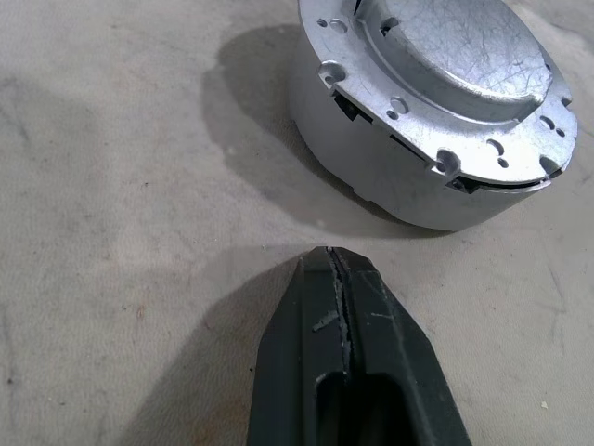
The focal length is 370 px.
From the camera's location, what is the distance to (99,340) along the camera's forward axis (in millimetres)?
80

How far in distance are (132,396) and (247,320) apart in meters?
0.030

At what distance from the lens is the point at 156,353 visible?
82 millimetres

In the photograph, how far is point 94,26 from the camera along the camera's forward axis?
4.66 inches

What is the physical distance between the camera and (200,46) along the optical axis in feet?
0.415

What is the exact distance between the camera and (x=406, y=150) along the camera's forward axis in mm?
91

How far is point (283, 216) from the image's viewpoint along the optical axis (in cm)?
10.7

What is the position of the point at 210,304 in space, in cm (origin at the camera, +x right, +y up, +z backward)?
(-2.2, -2.0, -9.1)

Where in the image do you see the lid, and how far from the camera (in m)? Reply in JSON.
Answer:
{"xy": [454, 56], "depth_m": 0.097}

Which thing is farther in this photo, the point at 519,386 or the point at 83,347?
the point at 519,386

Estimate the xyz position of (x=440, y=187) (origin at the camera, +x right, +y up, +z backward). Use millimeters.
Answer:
(38, 10, -96)

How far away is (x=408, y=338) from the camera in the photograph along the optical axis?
6.4 centimetres

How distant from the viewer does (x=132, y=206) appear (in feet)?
0.314

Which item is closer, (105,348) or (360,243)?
(105,348)

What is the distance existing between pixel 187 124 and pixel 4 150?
0.047 m

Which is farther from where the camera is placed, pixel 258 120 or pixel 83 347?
pixel 258 120

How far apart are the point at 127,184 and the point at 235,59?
61mm
